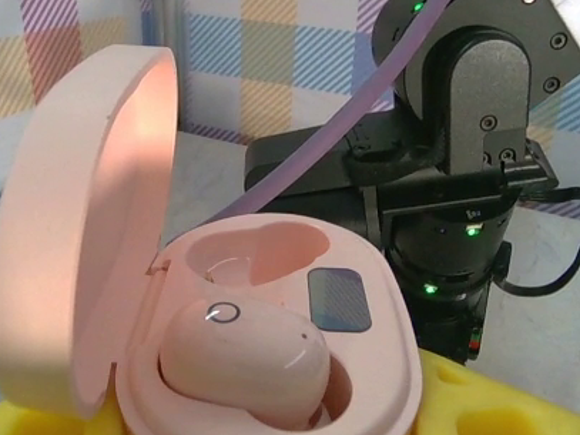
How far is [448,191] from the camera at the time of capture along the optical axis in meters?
0.252

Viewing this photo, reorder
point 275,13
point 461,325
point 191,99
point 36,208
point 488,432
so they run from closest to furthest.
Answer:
point 36,208 < point 488,432 < point 461,325 < point 275,13 < point 191,99

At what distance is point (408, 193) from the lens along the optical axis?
0.834ft

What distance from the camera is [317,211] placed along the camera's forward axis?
9.95 inches

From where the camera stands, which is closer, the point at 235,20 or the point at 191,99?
the point at 235,20

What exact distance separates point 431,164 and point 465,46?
5.7 centimetres

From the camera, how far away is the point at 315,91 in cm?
80.0

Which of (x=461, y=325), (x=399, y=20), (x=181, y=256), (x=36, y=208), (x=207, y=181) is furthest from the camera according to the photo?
(x=207, y=181)

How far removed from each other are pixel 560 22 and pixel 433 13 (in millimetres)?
50

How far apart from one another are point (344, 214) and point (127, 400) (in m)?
0.192

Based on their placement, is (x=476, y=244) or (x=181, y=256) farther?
(x=476, y=244)

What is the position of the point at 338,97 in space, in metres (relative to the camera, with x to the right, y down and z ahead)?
(0.068, -0.170, 0.788)

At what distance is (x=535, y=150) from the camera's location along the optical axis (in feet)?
0.849

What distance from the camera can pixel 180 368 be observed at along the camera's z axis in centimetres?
6.6

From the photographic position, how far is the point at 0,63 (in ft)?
1.972

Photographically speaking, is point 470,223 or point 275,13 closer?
point 470,223

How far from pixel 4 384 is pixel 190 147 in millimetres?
738

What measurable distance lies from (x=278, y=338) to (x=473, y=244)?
0.215 m

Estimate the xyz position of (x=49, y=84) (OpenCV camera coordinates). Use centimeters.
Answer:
(-29.9, -16.4, 67.2)

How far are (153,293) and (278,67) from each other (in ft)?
2.492

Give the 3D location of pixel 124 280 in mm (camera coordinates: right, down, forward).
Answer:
(-26, 10, 87)

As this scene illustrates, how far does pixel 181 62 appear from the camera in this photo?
2.822 feet

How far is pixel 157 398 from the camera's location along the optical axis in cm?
6.5
